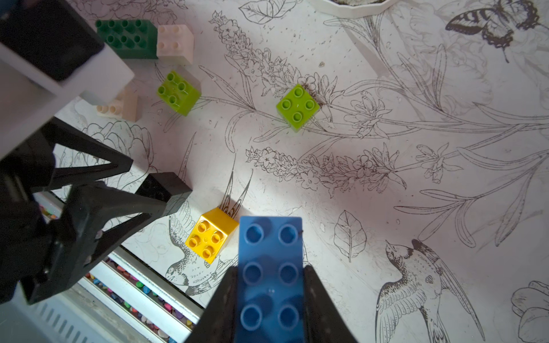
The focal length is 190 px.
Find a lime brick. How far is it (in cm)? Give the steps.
Pixel: (298, 106)
Opposite edges: (285, 95), (308, 119)
Apparent size = √((308 − 285)² + (119 − 95)²) = 33 px
Real size ≈ 3.2 cm
Depth = focal length × real size / apparent size = 190 × 3.2 / 33 = 18.4 cm
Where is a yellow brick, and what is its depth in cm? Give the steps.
Pixel: (212, 232)
Opposite edges: (196, 222), (225, 244)
Apparent size = √((225 − 196)² + (244 − 222)²) = 36 px
Real size ≈ 3.3 cm
Depth = focal length × real size / apparent size = 190 × 3.3 / 36 = 17.4 cm
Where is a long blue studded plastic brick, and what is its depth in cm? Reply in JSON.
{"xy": [269, 299], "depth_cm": 8.5}
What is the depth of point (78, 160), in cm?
24.1
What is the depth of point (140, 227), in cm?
16.7
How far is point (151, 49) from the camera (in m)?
0.217
